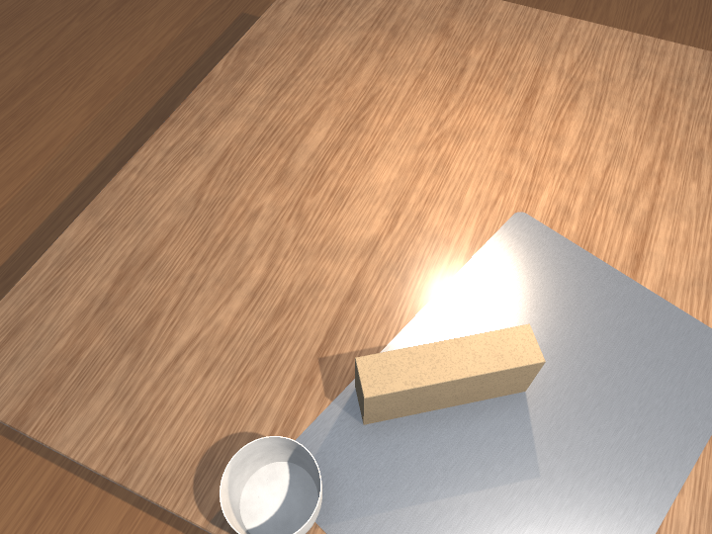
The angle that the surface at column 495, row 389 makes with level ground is 90 degrees.
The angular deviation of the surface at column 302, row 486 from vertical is 90 degrees.
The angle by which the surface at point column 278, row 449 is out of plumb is 5 degrees.
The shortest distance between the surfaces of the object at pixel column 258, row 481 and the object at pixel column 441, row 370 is 0.093 m.
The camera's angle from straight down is 33 degrees.
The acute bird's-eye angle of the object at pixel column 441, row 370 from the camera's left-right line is 12 degrees.
